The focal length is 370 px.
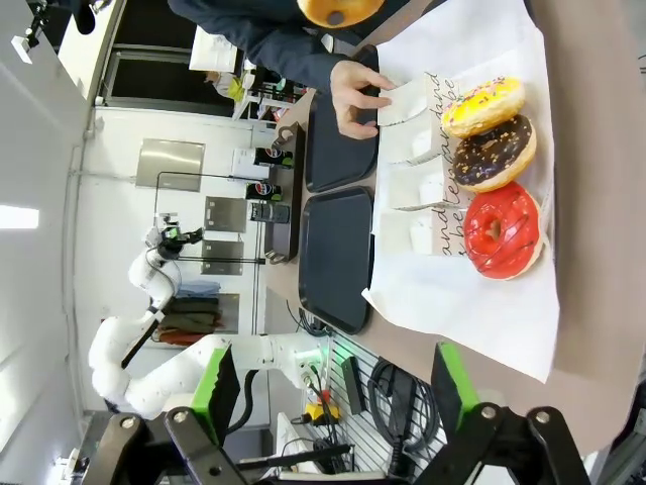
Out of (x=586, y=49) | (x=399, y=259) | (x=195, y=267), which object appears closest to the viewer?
(x=586, y=49)

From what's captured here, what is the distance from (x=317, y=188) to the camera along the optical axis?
29.78 inches

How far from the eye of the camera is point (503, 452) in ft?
0.271

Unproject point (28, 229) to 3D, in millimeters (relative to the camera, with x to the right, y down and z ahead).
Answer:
(-2320, -194, 2311)

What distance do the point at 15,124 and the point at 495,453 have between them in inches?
119.93

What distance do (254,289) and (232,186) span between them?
1.123 metres

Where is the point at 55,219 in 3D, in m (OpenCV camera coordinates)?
(-2.362, -0.308, 2.720)

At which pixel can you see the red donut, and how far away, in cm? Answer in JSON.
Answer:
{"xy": [503, 229], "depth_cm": 29.9}

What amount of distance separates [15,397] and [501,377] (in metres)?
3.227

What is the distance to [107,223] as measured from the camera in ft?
10.689

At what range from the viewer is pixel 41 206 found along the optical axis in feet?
8.121

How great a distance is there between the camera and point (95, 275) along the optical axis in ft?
10.777

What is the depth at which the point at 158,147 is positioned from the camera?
3.276 metres

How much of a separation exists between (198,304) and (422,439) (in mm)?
3495

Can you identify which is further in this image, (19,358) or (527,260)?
(19,358)

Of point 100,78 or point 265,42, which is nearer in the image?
point 265,42

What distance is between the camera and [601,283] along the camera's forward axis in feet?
0.782

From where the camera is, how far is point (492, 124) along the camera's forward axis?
0.290 metres
